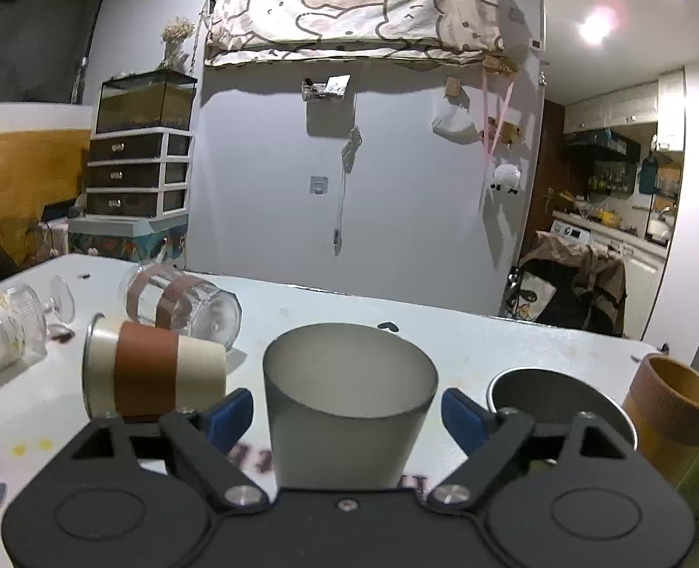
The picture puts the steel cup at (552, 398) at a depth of 16cm.
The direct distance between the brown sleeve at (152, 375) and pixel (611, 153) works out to 317cm.
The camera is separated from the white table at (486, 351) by 41cm.
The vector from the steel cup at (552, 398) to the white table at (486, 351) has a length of 26cm.
